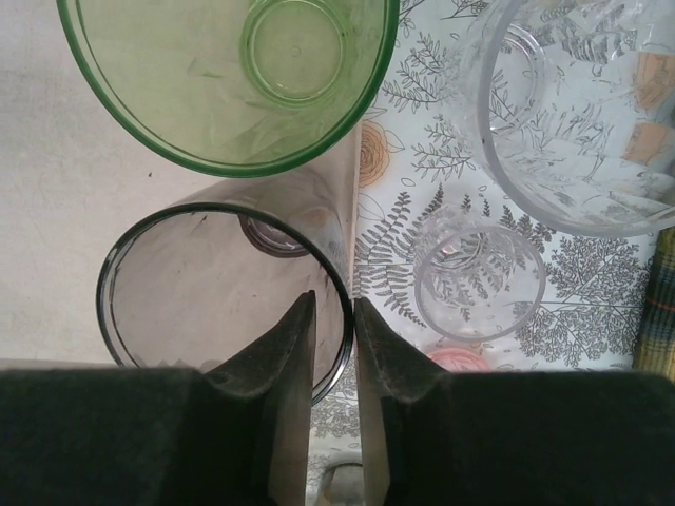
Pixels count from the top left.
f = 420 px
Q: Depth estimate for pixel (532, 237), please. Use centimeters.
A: 26.7 centimeters.
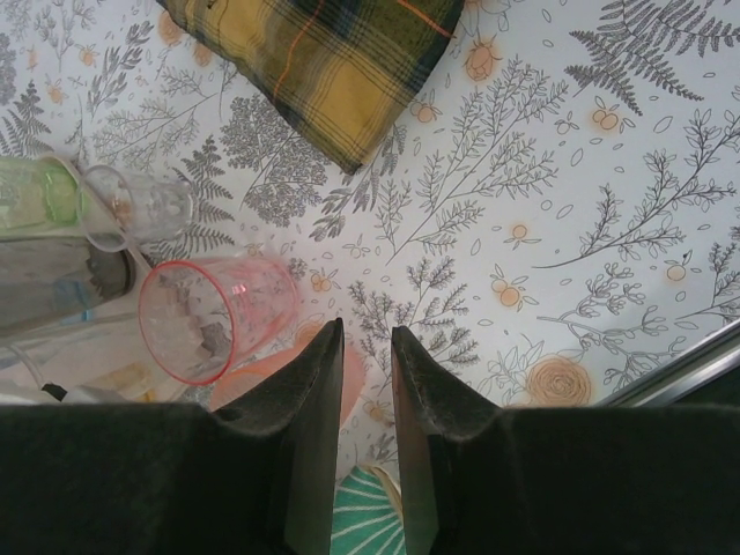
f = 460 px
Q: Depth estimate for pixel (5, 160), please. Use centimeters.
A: 37.6 centimeters.
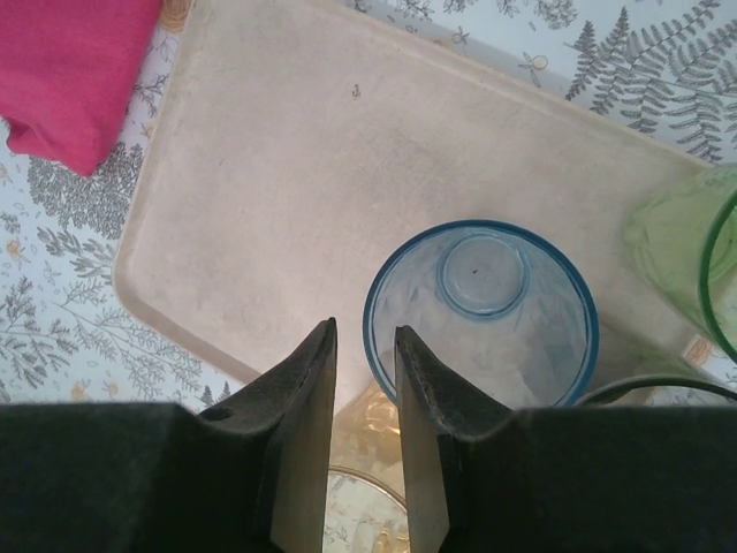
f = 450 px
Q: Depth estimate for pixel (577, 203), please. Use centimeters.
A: 27.4 centimeters.
